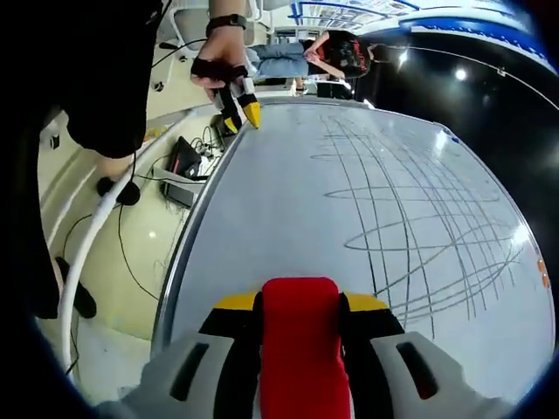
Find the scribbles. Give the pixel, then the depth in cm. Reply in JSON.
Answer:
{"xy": [419, 218], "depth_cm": 17.2}

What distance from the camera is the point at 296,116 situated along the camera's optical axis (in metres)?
0.36

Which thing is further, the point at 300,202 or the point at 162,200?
the point at 162,200

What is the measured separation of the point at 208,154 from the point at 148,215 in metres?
0.84

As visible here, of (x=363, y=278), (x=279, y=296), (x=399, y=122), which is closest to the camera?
(x=279, y=296)

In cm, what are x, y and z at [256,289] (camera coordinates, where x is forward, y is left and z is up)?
(12.8, 3.0, -5.8)

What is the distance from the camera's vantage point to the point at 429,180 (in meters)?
0.22

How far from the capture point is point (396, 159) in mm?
250

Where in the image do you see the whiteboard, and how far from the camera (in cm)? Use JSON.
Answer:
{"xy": [376, 218], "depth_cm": 17.3}

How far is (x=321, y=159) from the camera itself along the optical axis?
0.24m

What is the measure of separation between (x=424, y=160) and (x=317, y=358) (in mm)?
327

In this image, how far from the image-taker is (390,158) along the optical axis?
0.25 metres

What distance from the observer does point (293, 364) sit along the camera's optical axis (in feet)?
0.26

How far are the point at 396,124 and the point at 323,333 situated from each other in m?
0.46

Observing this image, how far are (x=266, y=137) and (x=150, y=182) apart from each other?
0.99 metres

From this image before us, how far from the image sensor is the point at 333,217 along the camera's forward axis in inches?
6.84

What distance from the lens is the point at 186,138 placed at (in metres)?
1.18

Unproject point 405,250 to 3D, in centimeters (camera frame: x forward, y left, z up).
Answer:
(14.7, -10.1, -3.5)

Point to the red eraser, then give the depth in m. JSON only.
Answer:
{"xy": [301, 348], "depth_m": 0.083}

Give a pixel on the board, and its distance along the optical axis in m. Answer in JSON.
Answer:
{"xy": [288, 200], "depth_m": 0.189}
